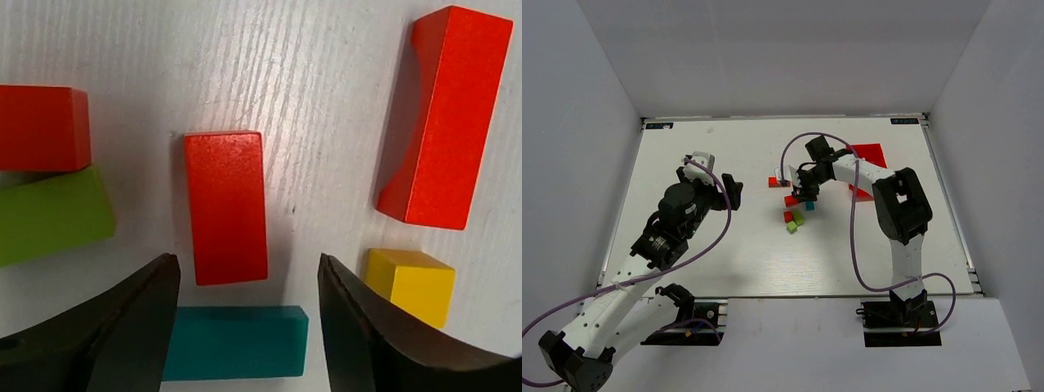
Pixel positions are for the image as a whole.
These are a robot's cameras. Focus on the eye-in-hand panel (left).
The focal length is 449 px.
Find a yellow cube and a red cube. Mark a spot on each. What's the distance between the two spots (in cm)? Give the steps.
Yellow cube: at (411, 286), depth ~ 16.5 cm
Red cube: at (33, 127), depth ~ 13.0 cm
Difference across the image ~ 13.3 cm
Depth difference = 16.5 - 13.0 = 3.5 cm
Total distance = sqrt(difference across the image**2 + depth difference**2) = sqrt(13.3**2 + 3.5**2) = 13.8 cm
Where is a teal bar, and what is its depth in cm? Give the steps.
Pixel: (234, 342)
Opposite edges: (235, 307), (236, 379)
Span in the image = sqrt((236 - 235)**2 + (379 - 307)**2) = 72 px
Actual span ~ 2.7 cm
Depth = focal length * actual span / span in the image = 449 * 2.7 / 72 = 16.8 cm
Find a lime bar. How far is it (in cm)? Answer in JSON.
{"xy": [27, 219], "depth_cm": 14.6}
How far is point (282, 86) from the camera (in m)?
0.165
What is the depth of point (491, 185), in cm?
19.0
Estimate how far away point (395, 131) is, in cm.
17.7
